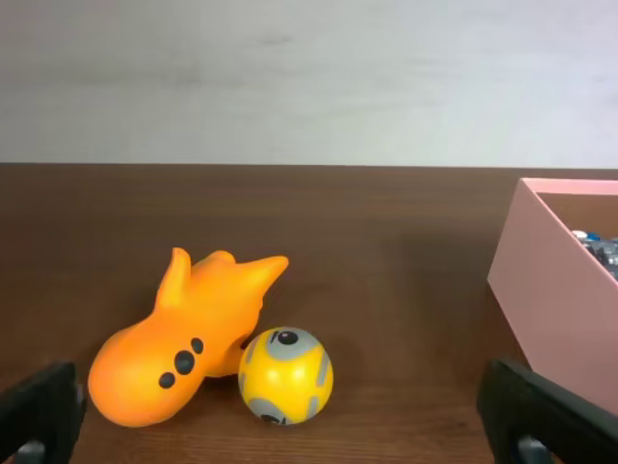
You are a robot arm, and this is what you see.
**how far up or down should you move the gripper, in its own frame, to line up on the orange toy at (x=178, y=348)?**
down: 9.9 cm

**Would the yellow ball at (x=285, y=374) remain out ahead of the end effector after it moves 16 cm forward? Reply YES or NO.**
NO

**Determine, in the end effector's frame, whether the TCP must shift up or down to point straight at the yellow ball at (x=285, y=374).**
down

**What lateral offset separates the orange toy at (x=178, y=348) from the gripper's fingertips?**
left: 6.3 cm

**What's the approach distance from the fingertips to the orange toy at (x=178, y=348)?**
12.3 cm

